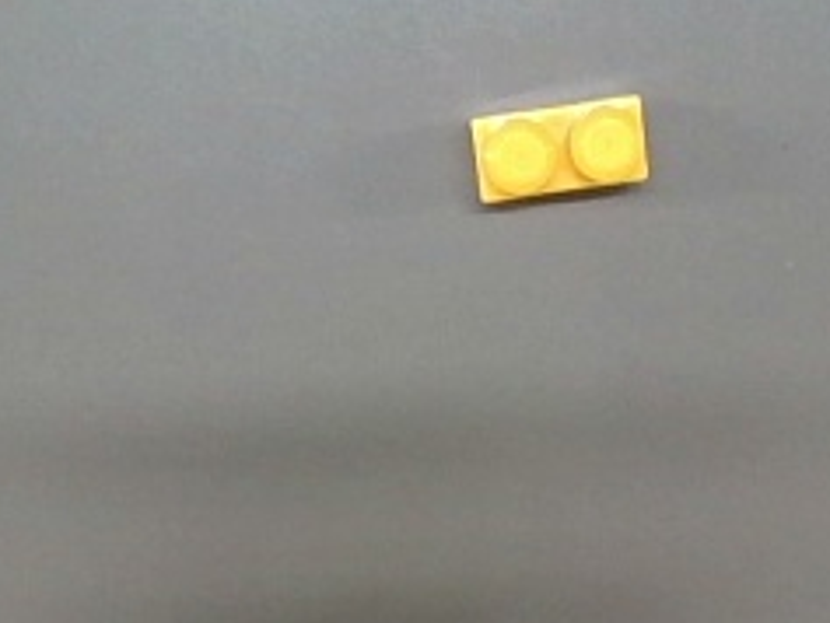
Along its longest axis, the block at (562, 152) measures 6.2 cm.
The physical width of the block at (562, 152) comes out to 3.2 cm.
